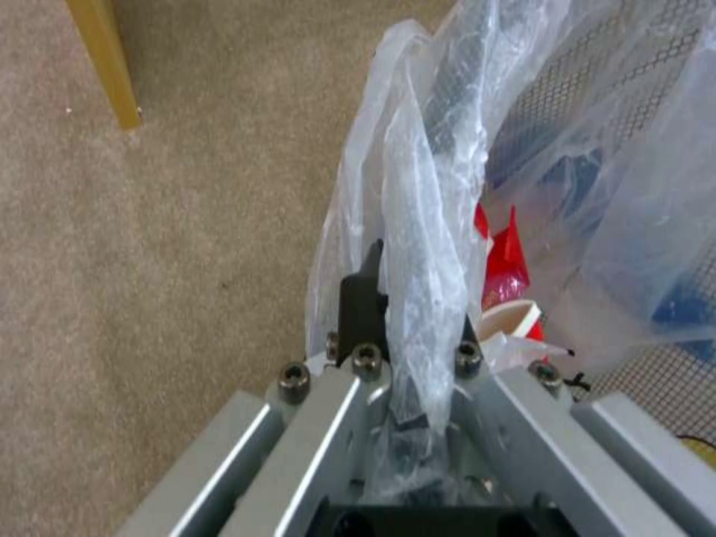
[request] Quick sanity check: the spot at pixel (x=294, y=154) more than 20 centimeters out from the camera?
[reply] yes
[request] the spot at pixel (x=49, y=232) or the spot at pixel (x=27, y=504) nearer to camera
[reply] spot at pixel (x=27, y=504)
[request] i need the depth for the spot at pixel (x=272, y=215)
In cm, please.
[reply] 46.1
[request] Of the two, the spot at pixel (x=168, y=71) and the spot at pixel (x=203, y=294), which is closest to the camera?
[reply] spot at pixel (x=203, y=294)
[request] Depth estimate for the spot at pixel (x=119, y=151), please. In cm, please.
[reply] 45.5
